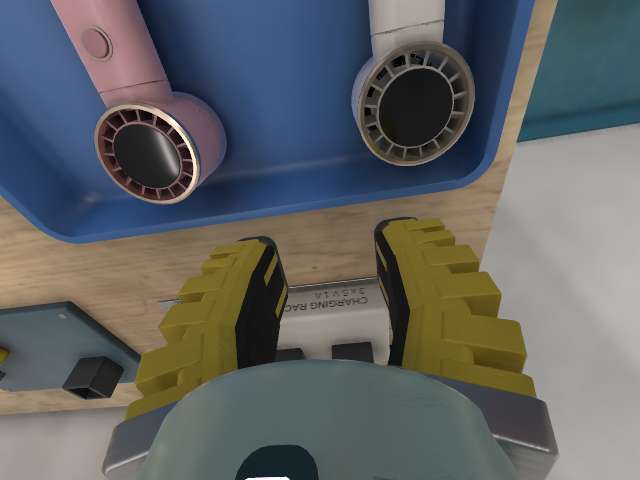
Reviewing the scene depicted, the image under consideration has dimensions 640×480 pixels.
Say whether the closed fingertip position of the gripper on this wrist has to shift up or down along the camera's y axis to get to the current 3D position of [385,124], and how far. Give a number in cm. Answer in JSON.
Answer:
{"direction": "up", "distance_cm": 6.9}

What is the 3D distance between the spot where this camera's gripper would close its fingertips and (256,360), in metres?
0.047

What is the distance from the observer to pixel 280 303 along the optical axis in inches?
4.71

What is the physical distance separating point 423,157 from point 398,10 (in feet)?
0.205

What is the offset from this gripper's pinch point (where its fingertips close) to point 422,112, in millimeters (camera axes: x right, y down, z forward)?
(44, -73, 17)

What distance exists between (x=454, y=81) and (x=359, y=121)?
0.169 ft

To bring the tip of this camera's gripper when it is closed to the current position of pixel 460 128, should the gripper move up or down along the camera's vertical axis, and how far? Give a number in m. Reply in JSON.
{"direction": "up", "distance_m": 0.067}

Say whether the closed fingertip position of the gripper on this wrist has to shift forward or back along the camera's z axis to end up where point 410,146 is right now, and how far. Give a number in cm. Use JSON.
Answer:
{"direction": "forward", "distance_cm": 2.5}

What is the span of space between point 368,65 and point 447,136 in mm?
54

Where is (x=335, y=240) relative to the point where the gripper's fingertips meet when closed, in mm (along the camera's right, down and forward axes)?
(11, -13, 150)

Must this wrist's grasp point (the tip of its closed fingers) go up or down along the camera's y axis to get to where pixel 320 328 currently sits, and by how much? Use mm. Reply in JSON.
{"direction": "down", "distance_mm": 77}

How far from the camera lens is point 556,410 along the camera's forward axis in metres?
0.444

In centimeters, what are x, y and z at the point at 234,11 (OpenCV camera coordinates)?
(-4.5, -12.0, 15.2)

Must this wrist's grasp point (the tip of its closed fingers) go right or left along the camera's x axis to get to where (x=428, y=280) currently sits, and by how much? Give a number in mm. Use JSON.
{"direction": "right", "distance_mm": 27}

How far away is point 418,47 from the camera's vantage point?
0.121m

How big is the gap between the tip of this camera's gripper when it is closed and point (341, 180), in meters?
0.098

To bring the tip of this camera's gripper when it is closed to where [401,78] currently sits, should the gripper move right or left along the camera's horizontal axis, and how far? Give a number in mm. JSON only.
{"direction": "right", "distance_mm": 32}

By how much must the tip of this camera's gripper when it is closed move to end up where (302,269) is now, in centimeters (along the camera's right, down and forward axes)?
(-2.1, 1.6, 17.7)

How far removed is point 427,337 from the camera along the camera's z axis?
6.5 centimetres

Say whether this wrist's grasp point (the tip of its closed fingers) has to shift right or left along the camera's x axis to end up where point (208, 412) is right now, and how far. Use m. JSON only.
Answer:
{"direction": "left", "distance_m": 0.020}
